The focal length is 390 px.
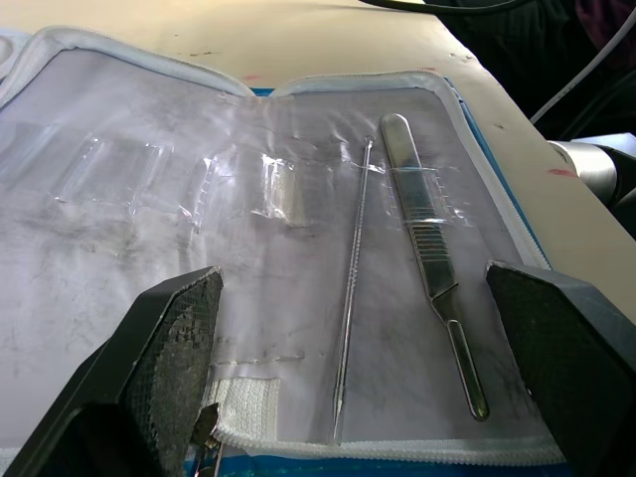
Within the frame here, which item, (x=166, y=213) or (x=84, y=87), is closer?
(x=166, y=213)

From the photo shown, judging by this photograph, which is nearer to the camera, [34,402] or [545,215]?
[34,402]

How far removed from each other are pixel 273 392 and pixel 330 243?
0.043m

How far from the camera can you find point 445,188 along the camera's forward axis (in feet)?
0.406

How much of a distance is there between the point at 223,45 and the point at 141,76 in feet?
0.331

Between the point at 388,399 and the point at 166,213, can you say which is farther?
the point at 166,213

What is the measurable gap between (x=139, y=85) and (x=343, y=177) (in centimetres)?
10.1

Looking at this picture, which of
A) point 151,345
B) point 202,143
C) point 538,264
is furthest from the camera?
point 202,143

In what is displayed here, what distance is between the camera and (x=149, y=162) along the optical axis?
0.132 m

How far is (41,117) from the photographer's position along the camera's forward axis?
0.141 meters

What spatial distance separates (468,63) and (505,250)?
141 mm

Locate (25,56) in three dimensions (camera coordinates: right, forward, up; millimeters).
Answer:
(-119, 156, 73)

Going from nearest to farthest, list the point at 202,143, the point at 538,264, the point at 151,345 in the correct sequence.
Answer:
the point at 151,345 < the point at 538,264 < the point at 202,143

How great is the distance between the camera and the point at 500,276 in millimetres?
92

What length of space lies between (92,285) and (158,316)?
43 mm

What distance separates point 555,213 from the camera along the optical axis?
0.125m

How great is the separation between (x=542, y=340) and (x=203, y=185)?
0.103 meters

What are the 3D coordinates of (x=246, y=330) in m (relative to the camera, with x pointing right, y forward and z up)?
(-0.017, 0.092, -0.022)

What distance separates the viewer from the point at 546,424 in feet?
0.243

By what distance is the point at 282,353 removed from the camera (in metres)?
0.088

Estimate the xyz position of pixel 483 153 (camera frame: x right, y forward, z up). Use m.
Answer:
(0.061, 0.145, 0.031)

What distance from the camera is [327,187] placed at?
12.6 cm

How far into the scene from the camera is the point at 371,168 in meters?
0.132
